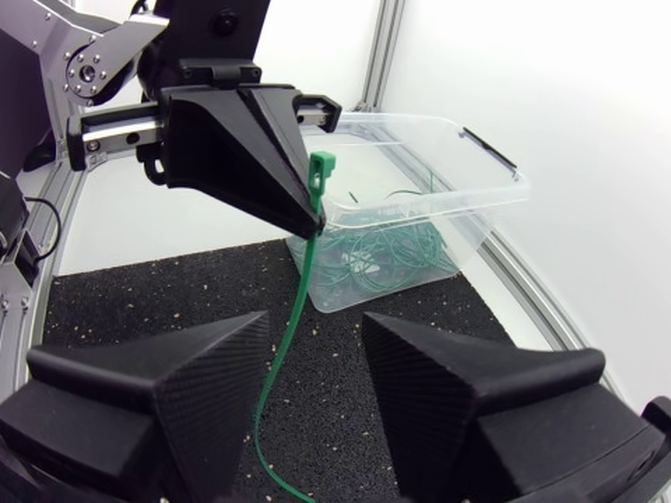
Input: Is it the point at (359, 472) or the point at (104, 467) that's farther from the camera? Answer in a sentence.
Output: The point at (359, 472) is deeper.
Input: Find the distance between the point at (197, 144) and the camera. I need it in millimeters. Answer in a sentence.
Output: It's 127 mm away.
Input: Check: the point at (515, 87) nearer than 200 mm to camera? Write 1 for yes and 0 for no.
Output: 0
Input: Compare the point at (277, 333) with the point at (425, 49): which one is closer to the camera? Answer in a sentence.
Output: Pretty sure it's the point at (277, 333).
